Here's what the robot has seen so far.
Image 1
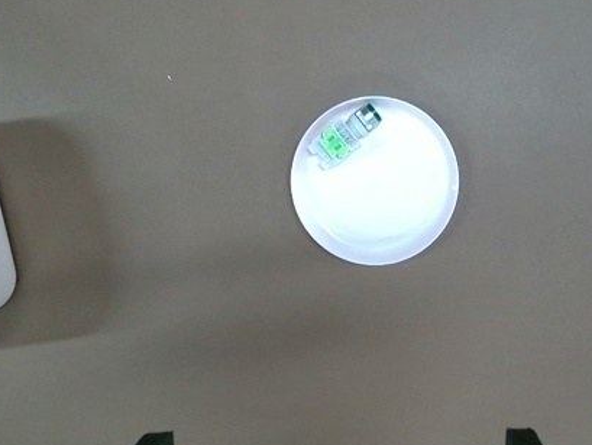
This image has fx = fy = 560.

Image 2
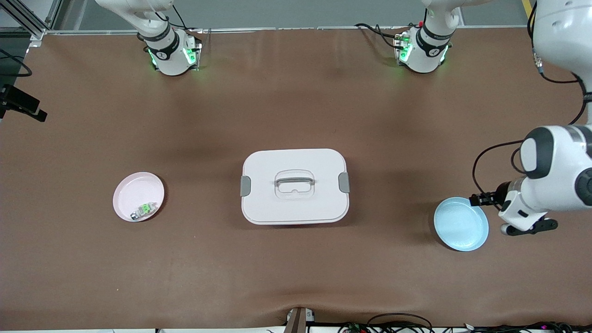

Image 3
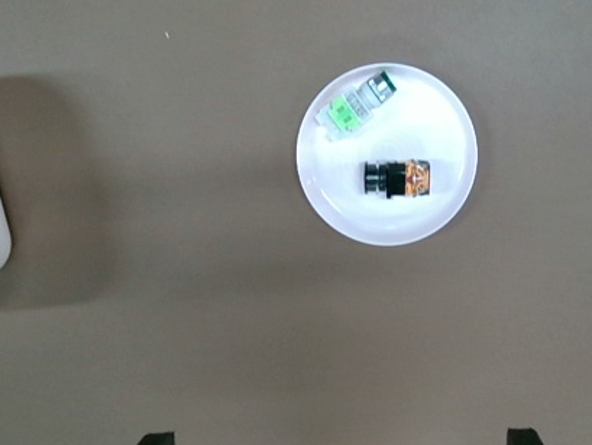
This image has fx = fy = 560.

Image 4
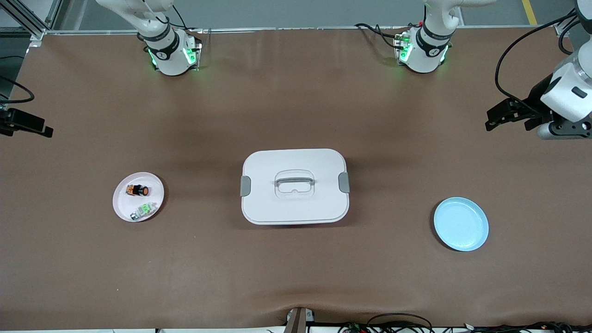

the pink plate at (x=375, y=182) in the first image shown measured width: 7.4 in
